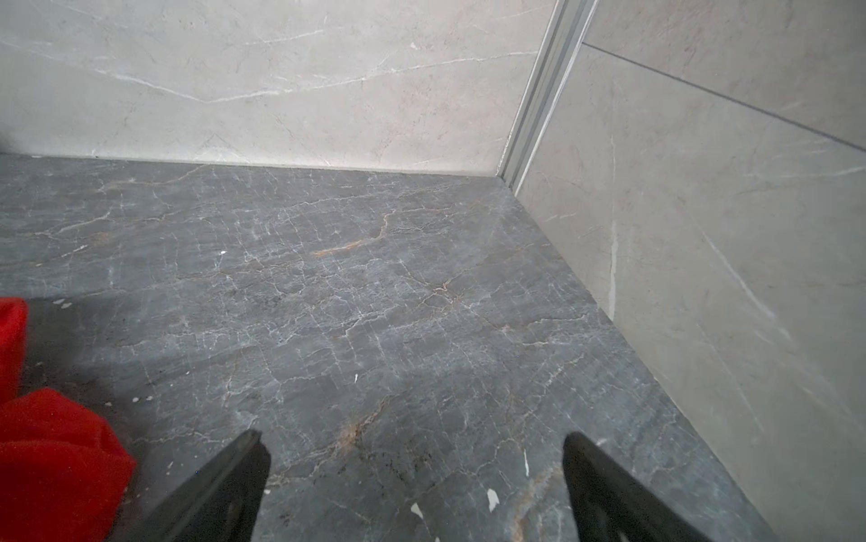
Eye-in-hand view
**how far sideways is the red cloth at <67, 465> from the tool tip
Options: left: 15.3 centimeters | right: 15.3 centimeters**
left: 15.3 centimeters

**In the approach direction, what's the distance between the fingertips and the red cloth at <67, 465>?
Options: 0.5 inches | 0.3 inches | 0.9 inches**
0.9 inches

